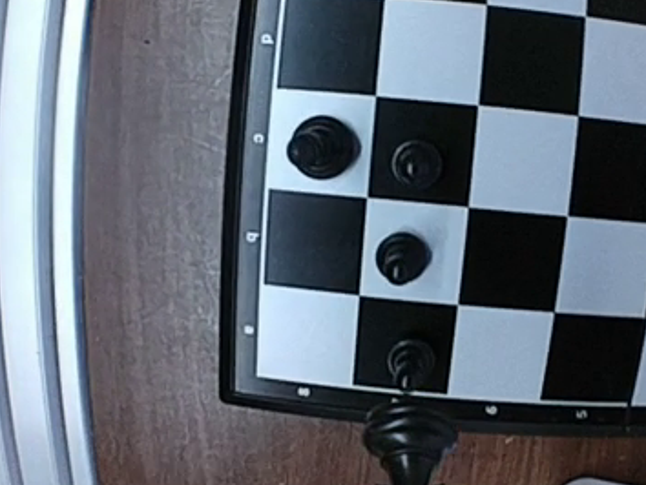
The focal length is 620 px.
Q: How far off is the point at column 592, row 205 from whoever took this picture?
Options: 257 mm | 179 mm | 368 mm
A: 179 mm
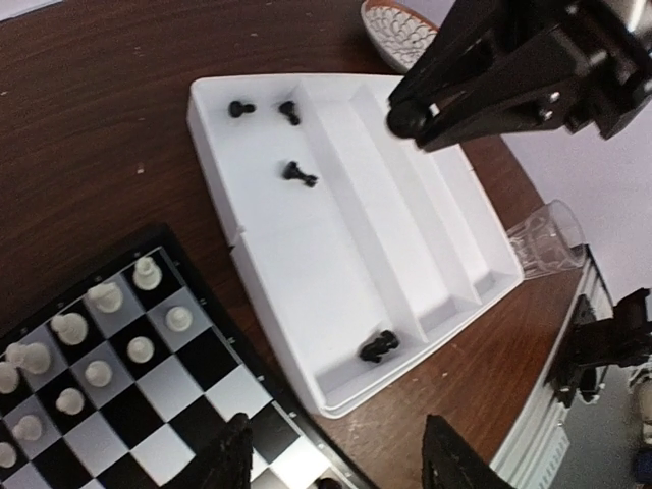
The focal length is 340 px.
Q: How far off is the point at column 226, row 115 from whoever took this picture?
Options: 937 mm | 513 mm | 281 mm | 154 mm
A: 281 mm
